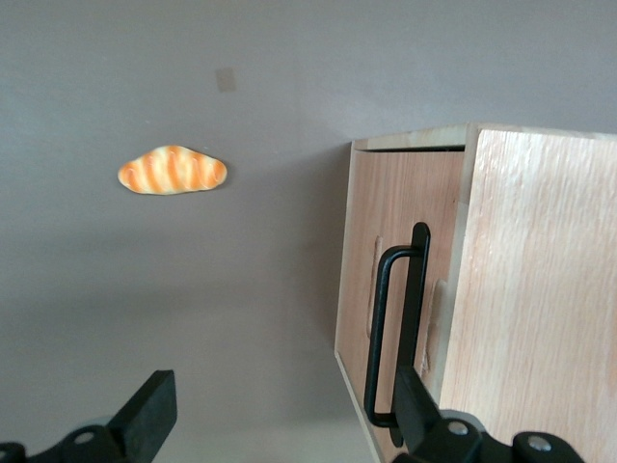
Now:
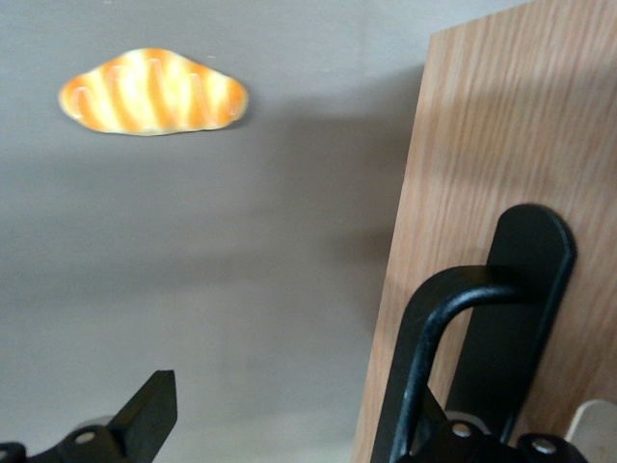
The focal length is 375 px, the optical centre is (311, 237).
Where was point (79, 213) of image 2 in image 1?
[123, 243]
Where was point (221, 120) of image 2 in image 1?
[210, 184]
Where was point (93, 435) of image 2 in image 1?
on the gripper
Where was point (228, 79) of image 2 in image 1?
[215, 160]
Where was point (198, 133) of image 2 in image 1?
[196, 192]
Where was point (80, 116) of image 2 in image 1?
[129, 184]
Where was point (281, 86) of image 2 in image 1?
[248, 162]
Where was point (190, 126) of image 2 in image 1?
[192, 188]
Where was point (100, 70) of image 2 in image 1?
[141, 159]
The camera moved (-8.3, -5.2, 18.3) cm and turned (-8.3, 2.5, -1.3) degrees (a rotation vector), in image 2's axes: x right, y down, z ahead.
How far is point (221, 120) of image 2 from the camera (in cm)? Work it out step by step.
Same point in image 1: (210, 184)
Lens distortion: small
Without the rotation = (210, 184) rotated by (8.3, -2.5, 1.3) degrees = (191, 123)
Parallax in x = 191 − 221 = -30 px
Pixels from centre = 191 − 311 = -120 px
Depth = (focal length × move right − pixels from centre × move ahead) / parallax = (375 × (-8.3) − (-120) × 18.3) / (-30) = (-3112.5 − (-2196)) / (-30) = -916.5 / (-30) = 30.6 cm
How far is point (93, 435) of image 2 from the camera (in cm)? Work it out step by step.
Same point in image 1: it moves with the camera, so can't triangulate
Depth ≈ 10.2 cm
